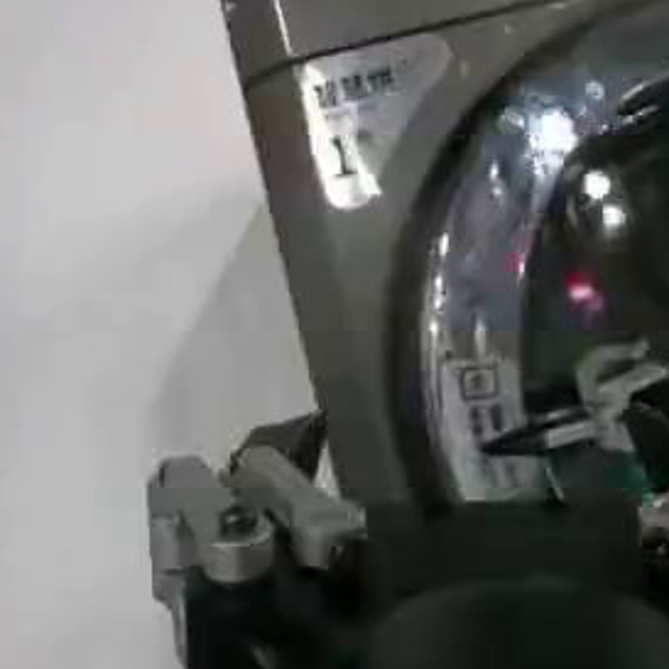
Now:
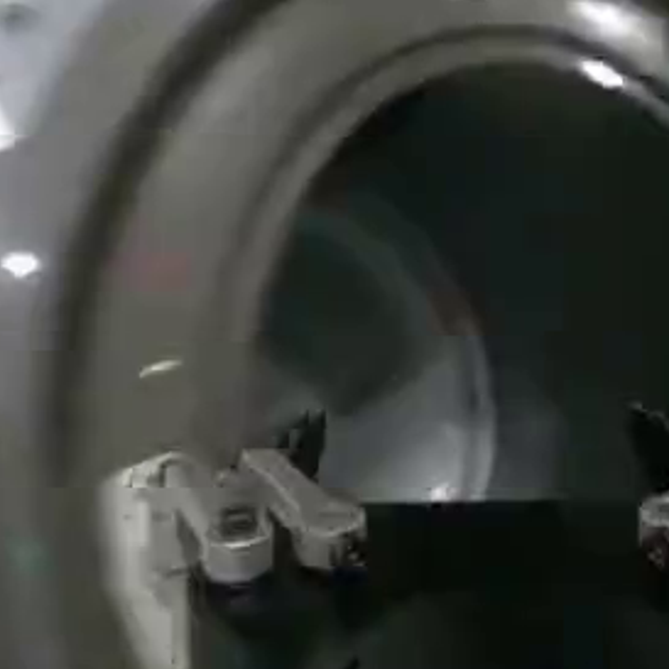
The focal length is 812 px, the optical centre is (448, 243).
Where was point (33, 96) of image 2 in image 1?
[376, 176]
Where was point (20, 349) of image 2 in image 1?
[376, 317]
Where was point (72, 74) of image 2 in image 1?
[394, 164]
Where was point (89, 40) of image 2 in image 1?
[402, 143]
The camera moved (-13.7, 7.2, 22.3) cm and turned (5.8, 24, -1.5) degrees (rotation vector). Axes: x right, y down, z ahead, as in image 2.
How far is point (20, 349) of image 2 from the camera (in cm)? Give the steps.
Match in image 1: (376, 317)
Lens distortion: small
Without the rotation = (376, 317) rotated by (-5.8, -24, 1.5) degrees = (-12, 412)
Shift in y = 412 - 349 = 63 px
Pixels from centre = 412 - 243 = 169 px
Depth = (focal length * move down - pixels from centre * move ahead) / shift = (812 * 7.2 - 169 * 22.3) / 63 = (5846.4 - 3768.7) / 63 = 2077.7 / 63 = 33.0 cm
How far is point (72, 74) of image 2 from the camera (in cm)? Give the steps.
Match in image 1: (394, 164)
Lens distortion: small
Without the rotation = (394, 164) rotated by (-5.8, -24, 1.5) degrees = (22, 237)
Shift in y = 237 - 74 = 163 px
Pixels from centre = 237 - 243 = -6 px
Depth = (focal length * move down - pixels from centre * move ahead) / shift = (812 * 7.2 - (-6) * 22.3) / 163 = (5846.4 - (-133.8)) / 163 = 5980.2 / 163 = 36.7 cm
